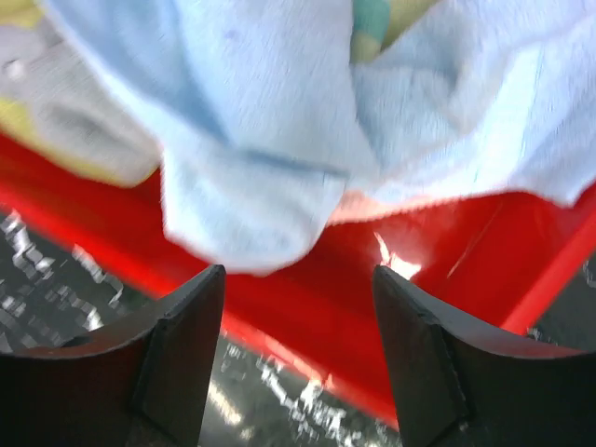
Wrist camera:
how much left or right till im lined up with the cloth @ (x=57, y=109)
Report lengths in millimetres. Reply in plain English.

Measured left/right from the fingertips, the cloth @ (x=57, y=109) sits 128 millimetres left.

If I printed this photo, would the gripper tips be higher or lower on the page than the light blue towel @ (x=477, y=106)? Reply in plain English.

In the photo, the gripper tips appear lower than the light blue towel @ (x=477, y=106).

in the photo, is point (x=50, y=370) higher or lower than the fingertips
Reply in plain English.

In the photo, point (x=50, y=370) appears lower than the fingertips.

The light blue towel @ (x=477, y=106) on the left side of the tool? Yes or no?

No.

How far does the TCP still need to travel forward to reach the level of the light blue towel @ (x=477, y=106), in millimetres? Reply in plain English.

Measured along the approach axis, the fingertips are short of the light blue towel @ (x=477, y=106) by 51 millimetres.

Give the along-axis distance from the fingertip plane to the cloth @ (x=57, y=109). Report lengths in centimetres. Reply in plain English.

In the gripper's forward direction, the gap from the tips to the cloth @ (x=57, y=109) measures 9.1 centimetres.

